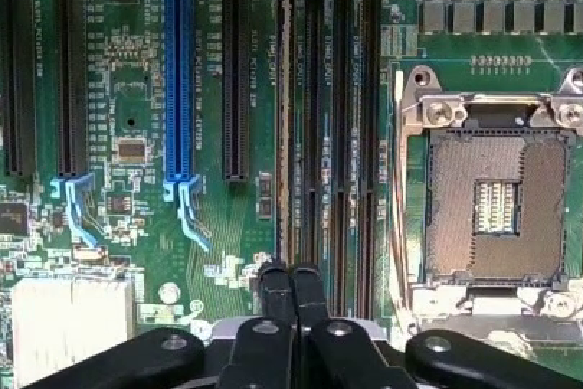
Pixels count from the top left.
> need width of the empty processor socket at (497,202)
4.9 cm
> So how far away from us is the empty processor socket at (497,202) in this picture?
20.7 cm
